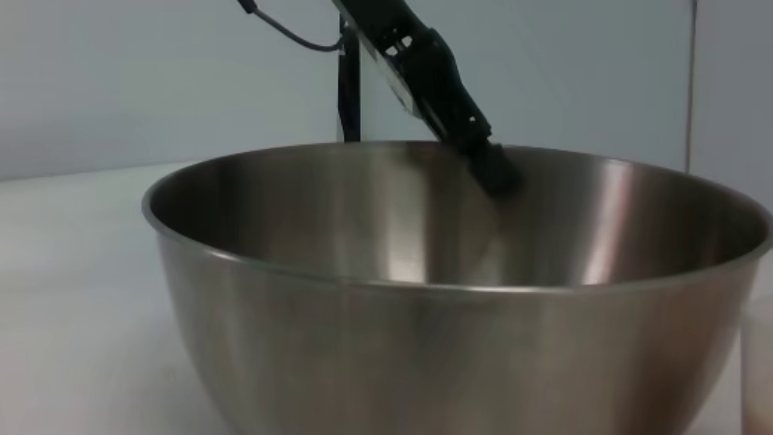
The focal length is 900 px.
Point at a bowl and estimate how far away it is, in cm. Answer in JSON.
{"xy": [362, 300], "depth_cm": 25.1}
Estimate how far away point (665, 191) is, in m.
0.376
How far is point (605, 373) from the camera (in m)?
0.252
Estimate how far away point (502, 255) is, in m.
0.419
